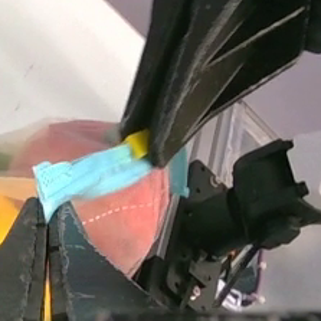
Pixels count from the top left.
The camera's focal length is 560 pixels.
What is the depth separation between point (x=223, y=88) and point (x=78, y=52), the farther of the two in millimetres? Tell me briefly. Point (x=78, y=52) sits 427 mm further back.
which one closer to camera, the light blue zip strip at pixel (x=92, y=177) or point (x=287, y=249)? Tell me briefly. The light blue zip strip at pixel (x=92, y=177), it seems.
For this image, is point (x=253, y=154) less than 1000 mm away from the camera? Answer yes or no. Yes.
How far from the camera would you say point (x=6, y=245) is in millimetres? Tell me briefly. Close to 107 mm.
Determine the distance from the light blue zip strip at pixel (x=92, y=177) to point (x=253, y=154). [millimetres] Tell me briefly. The distance is about 419 mm.
Distance from point (x=179, y=287) to point (x=6, y=245) in millimetres? Tell me briefly. About 485 mm.
Of point (x=190, y=164) and point (x=179, y=287), which is a longer way from the camera? Tell me briefly. Point (x=190, y=164), I'd say.
